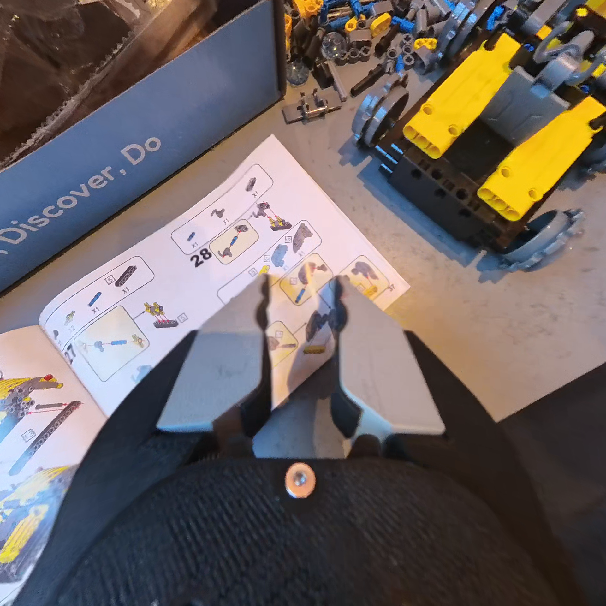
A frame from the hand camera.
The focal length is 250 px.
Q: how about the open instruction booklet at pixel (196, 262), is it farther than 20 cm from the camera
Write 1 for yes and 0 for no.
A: 0
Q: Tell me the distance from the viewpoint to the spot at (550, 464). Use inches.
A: 8.3
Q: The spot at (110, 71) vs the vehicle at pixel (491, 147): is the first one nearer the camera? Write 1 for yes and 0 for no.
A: 1
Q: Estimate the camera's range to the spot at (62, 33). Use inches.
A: 3.9
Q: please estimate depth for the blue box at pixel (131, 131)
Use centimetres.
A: 12.3
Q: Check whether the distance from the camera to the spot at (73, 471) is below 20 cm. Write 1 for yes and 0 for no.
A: 1
